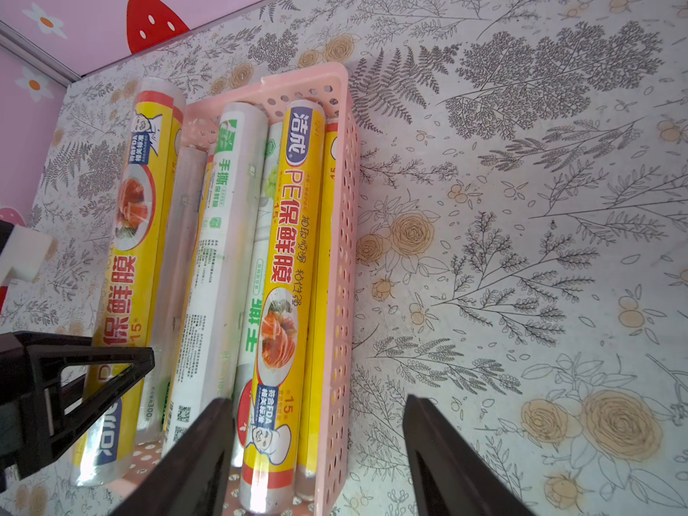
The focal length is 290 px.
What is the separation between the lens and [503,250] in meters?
0.255

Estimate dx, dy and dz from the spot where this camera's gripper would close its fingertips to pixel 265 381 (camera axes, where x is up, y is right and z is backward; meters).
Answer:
(-0.038, -0.051, -0.122)

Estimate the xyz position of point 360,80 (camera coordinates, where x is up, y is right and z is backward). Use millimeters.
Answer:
(192, 18, -337)

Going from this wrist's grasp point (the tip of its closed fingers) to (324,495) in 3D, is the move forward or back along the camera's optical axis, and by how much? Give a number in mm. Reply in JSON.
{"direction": "forward", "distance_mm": 92}

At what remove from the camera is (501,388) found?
0.235m

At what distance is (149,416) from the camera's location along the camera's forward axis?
27.7 centimetres

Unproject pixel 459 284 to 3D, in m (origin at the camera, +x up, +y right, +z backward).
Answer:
(-0.021, 0.097, -0.259)

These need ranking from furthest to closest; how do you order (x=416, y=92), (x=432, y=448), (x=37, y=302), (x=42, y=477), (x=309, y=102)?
1. (x=37, y=302)
2. (x=42, y=477)
3. (x=416, y=92)
4. (x=309, y=102)
5. (x=432, y=448)

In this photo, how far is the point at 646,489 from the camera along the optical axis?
7.97 inches

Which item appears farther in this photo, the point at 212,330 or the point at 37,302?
the point at 37,302

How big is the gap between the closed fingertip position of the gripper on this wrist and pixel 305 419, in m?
0.152

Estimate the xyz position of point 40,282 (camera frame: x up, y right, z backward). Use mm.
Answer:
(-40, -536, -457)

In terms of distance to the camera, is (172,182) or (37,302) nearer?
(172,182)

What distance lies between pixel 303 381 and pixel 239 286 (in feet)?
0.315

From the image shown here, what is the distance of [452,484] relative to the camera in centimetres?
6.7

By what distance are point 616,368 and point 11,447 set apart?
1.263ft

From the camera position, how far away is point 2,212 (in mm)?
500

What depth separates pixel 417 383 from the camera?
25.2cm

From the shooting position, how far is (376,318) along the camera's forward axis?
273mm

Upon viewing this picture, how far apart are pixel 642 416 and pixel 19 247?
0.421 m

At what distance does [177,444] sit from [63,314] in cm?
53.8

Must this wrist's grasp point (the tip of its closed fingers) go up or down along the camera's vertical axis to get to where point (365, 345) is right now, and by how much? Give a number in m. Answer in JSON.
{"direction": "down", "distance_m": 0.026}

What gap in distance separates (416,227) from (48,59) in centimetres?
82.8

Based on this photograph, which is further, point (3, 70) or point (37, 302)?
point (3, 70)

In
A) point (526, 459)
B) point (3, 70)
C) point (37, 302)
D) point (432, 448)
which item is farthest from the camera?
point (3, 70)

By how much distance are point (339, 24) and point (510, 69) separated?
212 mm

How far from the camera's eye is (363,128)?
322 mm
